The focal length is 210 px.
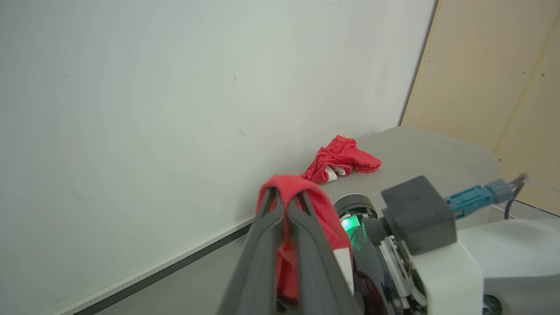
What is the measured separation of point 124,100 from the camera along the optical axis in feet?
1.48

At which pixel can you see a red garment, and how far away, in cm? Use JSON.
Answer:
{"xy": [326, 210], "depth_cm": 11.6}

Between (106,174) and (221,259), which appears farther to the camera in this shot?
(221,259)

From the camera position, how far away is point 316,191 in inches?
4.34

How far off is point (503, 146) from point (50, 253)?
2.00m

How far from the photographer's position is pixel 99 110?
1.402 feet

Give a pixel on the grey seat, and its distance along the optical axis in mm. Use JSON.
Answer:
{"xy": [419, 150], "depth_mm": 811}

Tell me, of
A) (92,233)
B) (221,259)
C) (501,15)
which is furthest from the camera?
(501,15)

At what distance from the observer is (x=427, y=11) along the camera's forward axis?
1.28 meters

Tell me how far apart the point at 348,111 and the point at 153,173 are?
0.91m

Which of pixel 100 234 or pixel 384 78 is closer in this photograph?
pixel 100 234

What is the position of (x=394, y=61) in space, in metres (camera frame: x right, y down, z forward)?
(0.668, -0.619, 1.236)

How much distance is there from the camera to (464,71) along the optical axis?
1209mm

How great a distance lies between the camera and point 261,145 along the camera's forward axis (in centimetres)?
77.6

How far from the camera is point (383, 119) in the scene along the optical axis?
1.43 metres

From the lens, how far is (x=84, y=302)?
534 millimetres

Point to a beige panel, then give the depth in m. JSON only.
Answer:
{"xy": [495, 87], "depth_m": 1.146}

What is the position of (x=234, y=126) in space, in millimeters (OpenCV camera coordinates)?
(-143, -127, 668)

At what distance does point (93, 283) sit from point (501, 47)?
78.72 inches

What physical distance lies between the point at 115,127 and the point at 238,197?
0.44 metres
